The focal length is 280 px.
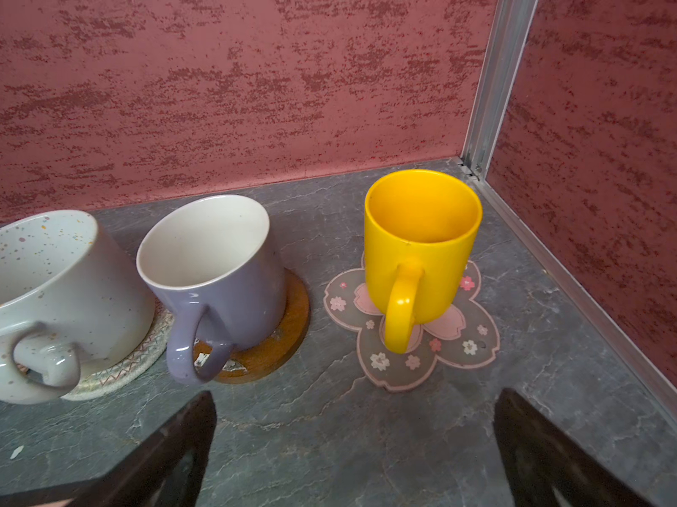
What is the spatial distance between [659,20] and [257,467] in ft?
1.417

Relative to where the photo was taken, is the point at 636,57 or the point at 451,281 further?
the point at 636,57

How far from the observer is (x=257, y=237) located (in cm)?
22.5

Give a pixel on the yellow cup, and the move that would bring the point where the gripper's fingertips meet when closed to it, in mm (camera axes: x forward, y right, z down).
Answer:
(421, 246), offset (78, 49, -53)

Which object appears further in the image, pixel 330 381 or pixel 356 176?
pixel 356 176

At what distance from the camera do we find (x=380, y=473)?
185mm

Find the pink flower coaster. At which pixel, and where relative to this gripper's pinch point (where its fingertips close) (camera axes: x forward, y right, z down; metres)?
[415, 351], offset (0.137, 0.060, 0.027)

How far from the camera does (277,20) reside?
1.031 ft

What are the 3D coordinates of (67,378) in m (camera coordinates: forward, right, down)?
(0.188, -0.170, 0.073)

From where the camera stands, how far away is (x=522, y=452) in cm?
7.9

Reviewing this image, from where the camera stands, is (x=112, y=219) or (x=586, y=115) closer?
(x=586, y=115)

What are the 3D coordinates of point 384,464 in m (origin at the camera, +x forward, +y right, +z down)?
(0.188, 0.031, 0.128)

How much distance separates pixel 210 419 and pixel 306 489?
125 mm

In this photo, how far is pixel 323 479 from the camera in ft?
0.609

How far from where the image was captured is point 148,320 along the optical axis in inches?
9.87

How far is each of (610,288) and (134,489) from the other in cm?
39.7

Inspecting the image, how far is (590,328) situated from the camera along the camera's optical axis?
0.769ft

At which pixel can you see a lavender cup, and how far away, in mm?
(220, 282), 172 mm

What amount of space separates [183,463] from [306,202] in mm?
318

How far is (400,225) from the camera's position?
247mm
